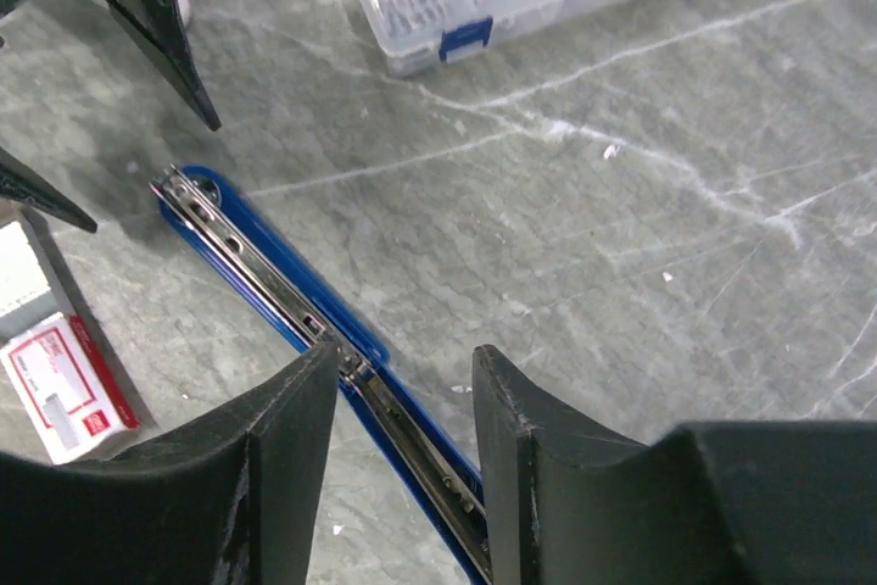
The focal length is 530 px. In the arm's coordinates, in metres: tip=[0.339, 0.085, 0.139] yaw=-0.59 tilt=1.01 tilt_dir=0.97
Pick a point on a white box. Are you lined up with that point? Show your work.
White box: pixel (431, 31)
Where the gripper would land if it went straight down: (409, 361)
Offset right in the image ≈ 0.010 m
Offset up in the image ≈ 0.162 m
Image right, in the arm's axes = (cos(yaw), sin(yaw)) = (cos(-0.59), sin(-0.59)) = (0.831, -0.556)
Image up, in the arm's axes = (-sin(yaw), cos(yaw)) = (0.556, 0.831)
Move = offset right × image right + offset up × image up = 0.010 × (0.831, -0.556) + 0.162 × (0.556, 0.831) = (0.098, 0.129) m
Goal = tip + move = (0.339, 0.085) + (0.098, 0.129) = (0.437, 0.214) m
Length of the move = √(0.098² + 0.129²) = 0.162 m
Lined up (within 0.02 m)? 0.162 ≥ 0.02, so no
